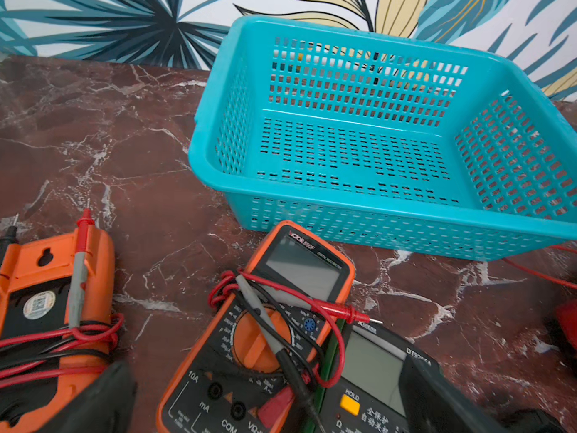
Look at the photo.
<question>how far is the orange multimeter located at (228,377) in front of gripper along the direction its pointing</question>
<answer>around 60 mm</answer>
<question>fingertips to the teal basket located at (391,142) under 590 mm?</question>
<answer>yep</answer>
<question>camera image wise should i go up or down to be aiming at the orange multimeter located at (228,377)</question>
<answer>down</answer>
<question>Looking down from my wrist, is the orange multimeter located at (228,377) off to my left?</question>
<answer>yep</answer>
